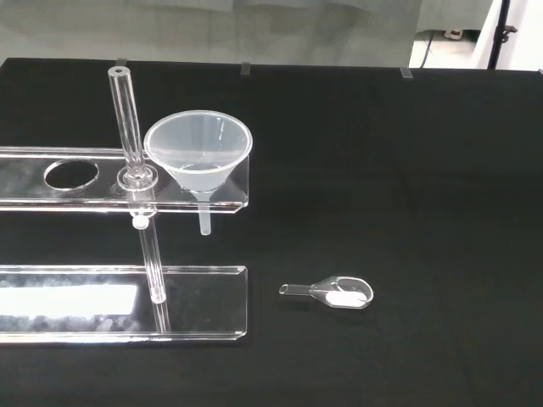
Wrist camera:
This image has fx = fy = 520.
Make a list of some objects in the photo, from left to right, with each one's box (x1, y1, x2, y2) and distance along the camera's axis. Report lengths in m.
- clear acrylic funnel stand: [0, 66, 252, 343], 0.463 m
- clear plastic funnel: [144, 110, 252, 235], 0.467 m
- clear glass scoop: [279, 276, 373, 309], 0.596 m
- black tripod: [488, 0, 518, 70], 1.235 m

